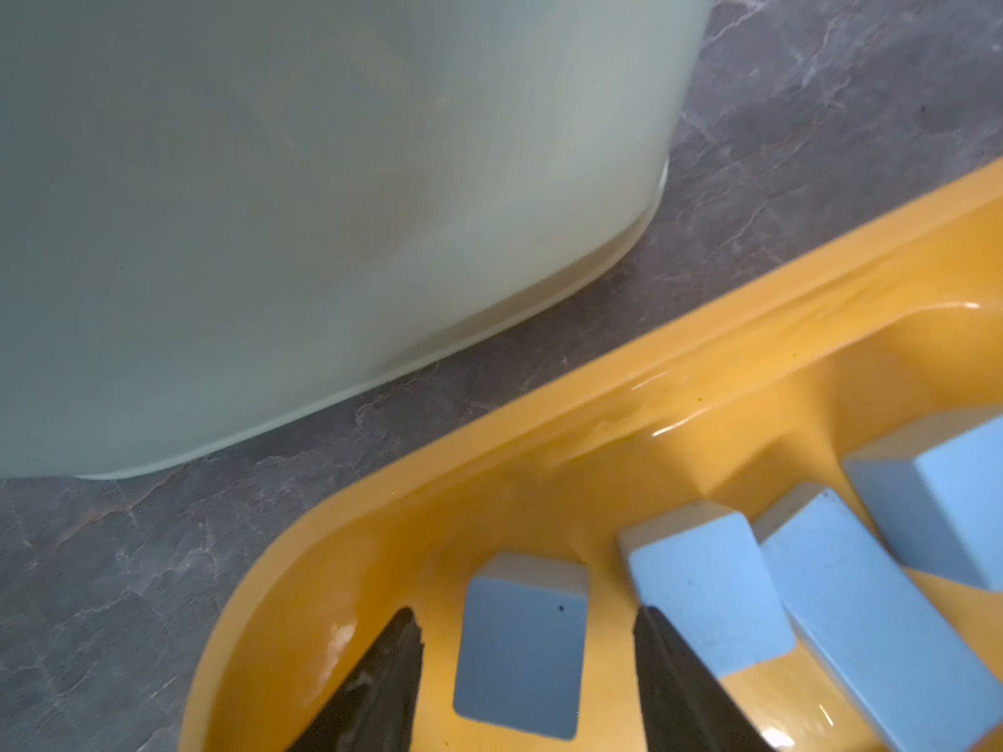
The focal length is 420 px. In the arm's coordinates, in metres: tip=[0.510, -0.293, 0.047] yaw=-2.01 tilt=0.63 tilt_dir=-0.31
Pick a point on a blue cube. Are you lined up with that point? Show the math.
Blue cube: at (521, 652)
Spot straight below the gripper: (529, 608)
Error right in the picture ≈ -0.002 m
Error up in the picture ≈ -0.009 m
Picture right, in the arm's axes = (cos(yaw), sin(yaw)) = (cos(-2.01), sin(-2.01)) = (-0.425, -0.905)
Picture up, in the arm's axes = (-sin(yaw), cos(yaw)) = (0.905, -0.425)
Move = error right * picture right + error up * picture up = -0.002 * (-0.425, -0.905) + (-0.009) * (0.905, -0.425) = (-0.007, 0.006) m
Goal = tip + move = (0.510, -0.293) + (-0.007, 0.006) = (0.503, -0.287) m
Distance to move = sqrt((-0.007)^2 + 0.006^2) = 0.009 m
Lined up (within 0.02 m)? 0.009 < 0.02, so yes
